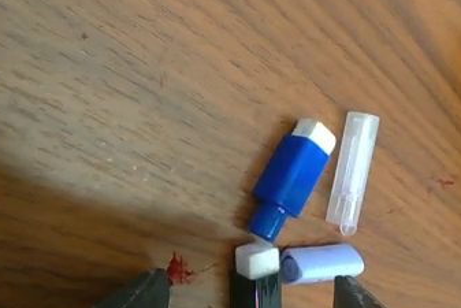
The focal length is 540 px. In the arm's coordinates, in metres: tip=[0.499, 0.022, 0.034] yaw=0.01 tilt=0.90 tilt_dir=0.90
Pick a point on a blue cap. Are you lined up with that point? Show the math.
Blue cap: at (267, 222)
Spot straight below the gripper: (209, 265)
Offset right in the picture ≈ 0.016 m
Offset up in the picture ≈ 0.013 m
Picture right, in the arm's axes = (cos(yaw), sin(yaw)) = (cos(0.01), sin(0.01)) = (1.000, 0.010)
Picture up, in the arm's axes = (-sin(yaw), cos(yaw)) = (-0.010, 1.000)
Move = offset right × picture right + offset up × picture up = 0.016 × (1.000, 0.010) + 0.013 × (-0.010, 1.000) = (0.016, 0.013) m
Goal = tip + move = (0.499, 0.022) + (0.016, 0.013) = (0.515, 0.035) m
Length of the move = √(0.016² + 0.013²) = 0.021 m
Lined up (within 0.02 m)? 0.021 ≥ 0.02, so no
